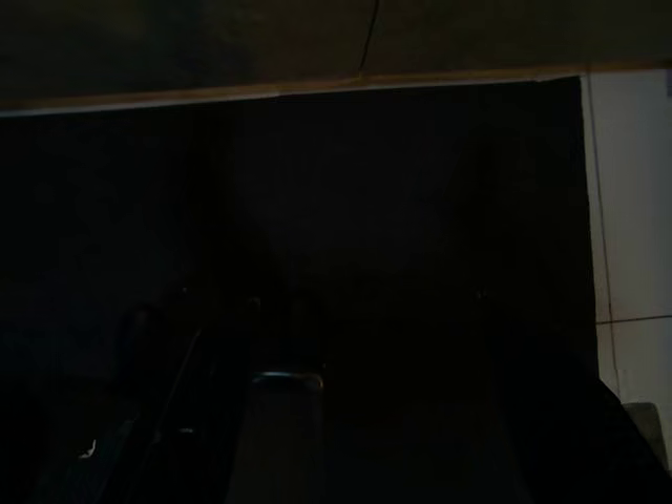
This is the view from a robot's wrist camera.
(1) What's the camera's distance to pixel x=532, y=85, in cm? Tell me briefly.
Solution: I'd estimate 69.1 cm.
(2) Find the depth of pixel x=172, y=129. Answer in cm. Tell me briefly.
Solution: It's about 66.9 cm away.
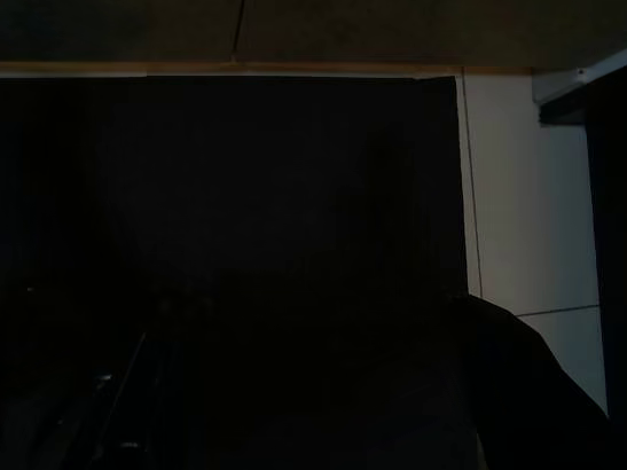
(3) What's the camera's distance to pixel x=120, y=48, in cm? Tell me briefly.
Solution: I'd estimate 55.8 cm.
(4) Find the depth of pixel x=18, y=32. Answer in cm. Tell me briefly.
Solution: It's about 49.7 cm away.
